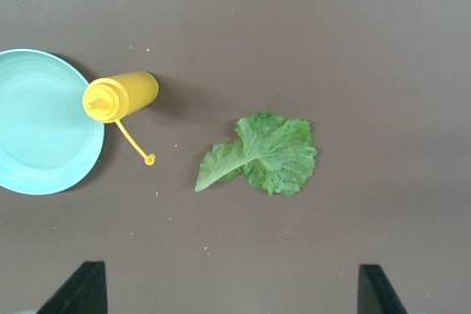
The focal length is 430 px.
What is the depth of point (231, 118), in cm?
59.5
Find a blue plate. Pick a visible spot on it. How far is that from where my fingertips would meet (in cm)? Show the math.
Where the fingertips would meet: pixel (236, 274), depth ≈ 16.4 cm
Blue plate: pixel (29, 135), depth ≈ 59.2 cm
Forward = object depth - fingertip depth = 59.2 - 16.4 = 42.8 cm
Right of the fingertips ≈ -31.6 cm
Down from the fingertips ≈ -3.6 cm
Distance = √(forward² + right² + down²) = √(42.8² + (-31.6)² + (-3.6)²) = 53.3 cm
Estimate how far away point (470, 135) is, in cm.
59.8
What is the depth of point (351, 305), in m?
0.646
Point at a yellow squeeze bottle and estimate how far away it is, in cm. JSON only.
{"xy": [110, 98], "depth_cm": 43.6}
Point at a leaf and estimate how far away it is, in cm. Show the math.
Pixel: (273, 151)
Opposite edges: (210, 150), (316, 155)
Size in the image = √((316 - 210)² + (155 - 150)²) = 106 px
Actual size ≈ 14.5 cm
Distance from the camera = focal length × actual size / size in the image = 430 × 14.5 / 106 = 58.8 cm
